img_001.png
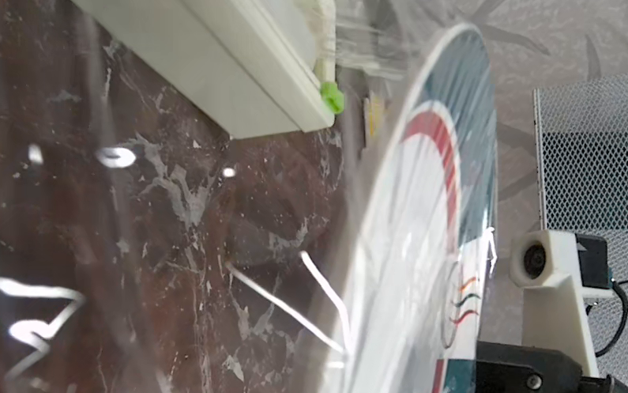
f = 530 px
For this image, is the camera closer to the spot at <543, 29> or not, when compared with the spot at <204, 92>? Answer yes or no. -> No.
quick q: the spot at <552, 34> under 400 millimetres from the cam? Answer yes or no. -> No.
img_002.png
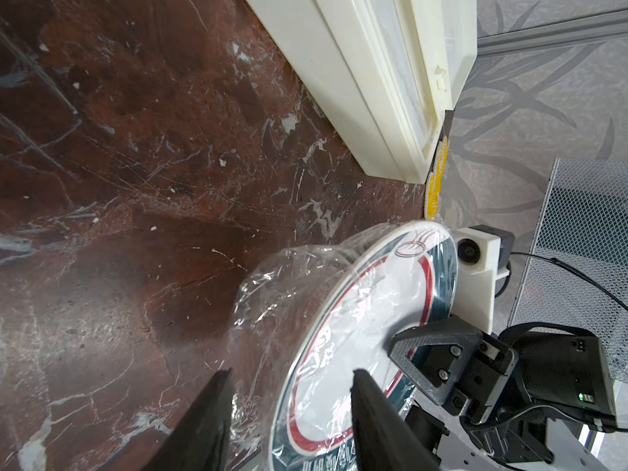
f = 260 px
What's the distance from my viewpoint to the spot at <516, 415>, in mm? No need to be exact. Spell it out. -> Two hundred sixty-nine millimetres.
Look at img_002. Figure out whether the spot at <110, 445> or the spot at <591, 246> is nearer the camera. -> The spot at <110, 445>.
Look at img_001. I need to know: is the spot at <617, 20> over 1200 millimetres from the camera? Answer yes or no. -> No.
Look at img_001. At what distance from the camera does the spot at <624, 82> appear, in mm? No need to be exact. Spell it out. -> Six hundred eighty-six millimetres.
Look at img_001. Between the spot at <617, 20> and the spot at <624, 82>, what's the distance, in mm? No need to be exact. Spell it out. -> One hundred thirty-two millimetres.
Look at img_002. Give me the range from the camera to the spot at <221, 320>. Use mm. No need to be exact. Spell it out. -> Two hundred twenty millimetres.
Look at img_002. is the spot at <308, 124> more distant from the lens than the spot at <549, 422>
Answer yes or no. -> No.
